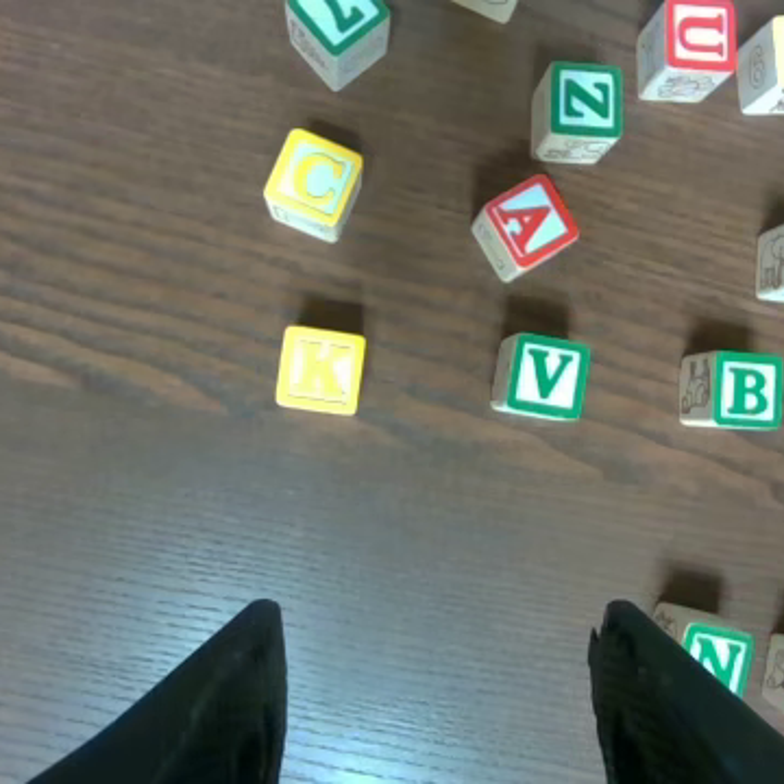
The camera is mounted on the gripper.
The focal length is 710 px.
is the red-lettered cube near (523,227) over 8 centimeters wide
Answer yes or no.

no

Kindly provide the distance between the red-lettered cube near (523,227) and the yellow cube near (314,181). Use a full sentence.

The Euclidean distance from the red-lettered cube near (523,227) to the yellow cube near (314,181) measures 8 centimeters.

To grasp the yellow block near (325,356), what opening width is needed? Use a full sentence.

To fit around the yellow block near (325,356), the fingers should spread 3 centimeters.

